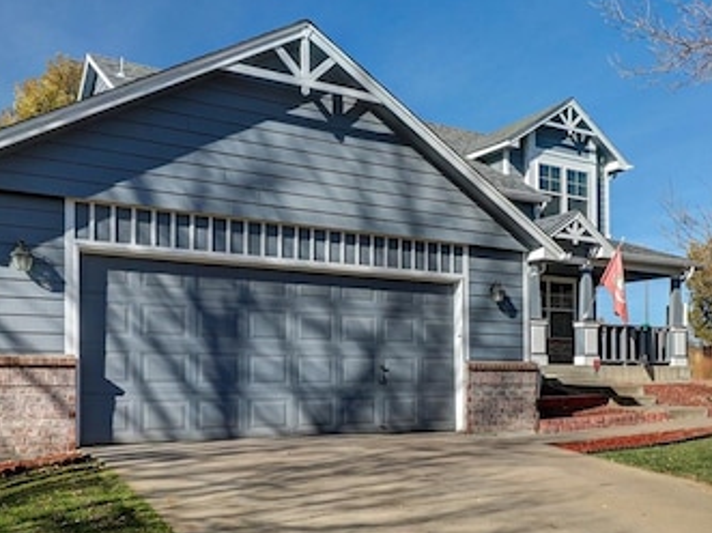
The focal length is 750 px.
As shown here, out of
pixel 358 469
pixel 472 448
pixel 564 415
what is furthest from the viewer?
pixel 564 415

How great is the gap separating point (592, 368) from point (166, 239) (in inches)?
397

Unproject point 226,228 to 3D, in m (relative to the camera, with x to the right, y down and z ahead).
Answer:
(-1.59, -0.46, 9.76)

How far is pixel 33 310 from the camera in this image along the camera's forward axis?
867cm

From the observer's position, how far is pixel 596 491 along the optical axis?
22.4 feet

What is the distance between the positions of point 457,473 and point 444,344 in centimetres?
384

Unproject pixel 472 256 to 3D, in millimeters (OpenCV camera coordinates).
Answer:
(1791, -142, 11317)

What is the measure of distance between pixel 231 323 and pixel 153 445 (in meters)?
1.76

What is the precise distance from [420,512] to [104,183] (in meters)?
5.52

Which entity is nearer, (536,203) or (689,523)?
(689,523)

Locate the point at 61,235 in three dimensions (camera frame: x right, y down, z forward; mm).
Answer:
(-3276, -330, 8926)

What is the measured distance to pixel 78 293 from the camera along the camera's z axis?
8905 millimetres

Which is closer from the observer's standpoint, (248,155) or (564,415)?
(248,155)

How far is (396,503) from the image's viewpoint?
6219mm

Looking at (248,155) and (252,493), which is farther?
(248,155)

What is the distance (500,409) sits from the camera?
443 inches

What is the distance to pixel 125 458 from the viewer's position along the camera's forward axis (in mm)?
7948

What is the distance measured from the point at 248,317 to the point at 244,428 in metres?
1.43

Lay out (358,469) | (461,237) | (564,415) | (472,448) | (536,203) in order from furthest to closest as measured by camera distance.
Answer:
(536,203) > (564,415) > (461,237) > (472,448) > (358,469)

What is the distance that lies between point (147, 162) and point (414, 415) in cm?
497

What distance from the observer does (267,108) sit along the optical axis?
1015 cm

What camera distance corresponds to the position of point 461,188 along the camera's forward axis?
445 inches

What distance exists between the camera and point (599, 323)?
1659cm
